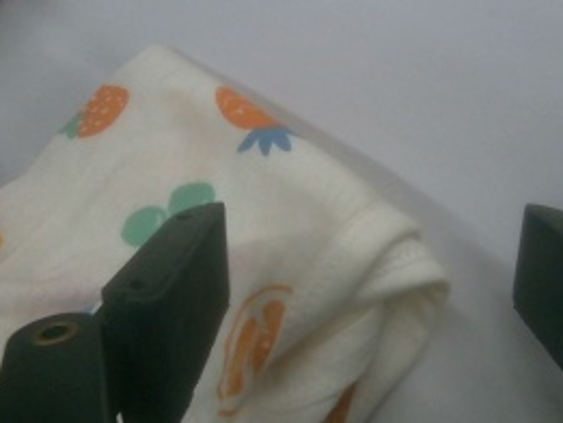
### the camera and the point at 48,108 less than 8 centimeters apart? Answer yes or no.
No.

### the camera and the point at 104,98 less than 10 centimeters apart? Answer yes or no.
No.

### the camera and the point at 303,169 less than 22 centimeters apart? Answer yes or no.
Yes.

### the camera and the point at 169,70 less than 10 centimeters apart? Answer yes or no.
No.

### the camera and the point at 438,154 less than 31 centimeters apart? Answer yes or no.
Yes.

